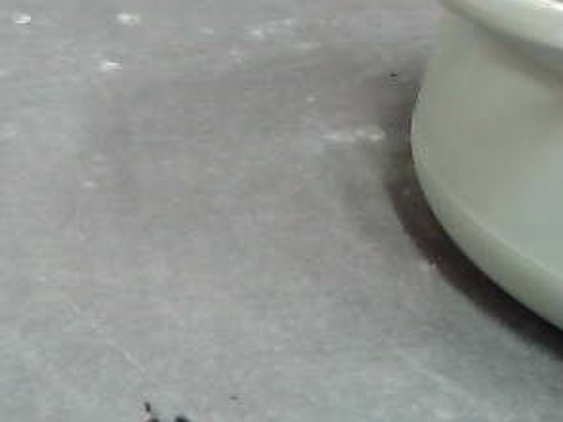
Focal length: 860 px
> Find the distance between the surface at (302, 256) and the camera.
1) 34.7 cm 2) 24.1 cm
1
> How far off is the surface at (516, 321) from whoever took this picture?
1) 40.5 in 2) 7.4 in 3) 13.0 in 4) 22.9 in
3
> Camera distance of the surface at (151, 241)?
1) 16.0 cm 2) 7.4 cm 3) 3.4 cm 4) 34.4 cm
4
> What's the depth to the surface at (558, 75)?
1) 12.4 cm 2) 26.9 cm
2
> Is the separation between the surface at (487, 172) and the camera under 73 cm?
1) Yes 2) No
1
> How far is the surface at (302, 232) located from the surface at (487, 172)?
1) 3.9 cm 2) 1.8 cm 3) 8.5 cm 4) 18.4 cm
3
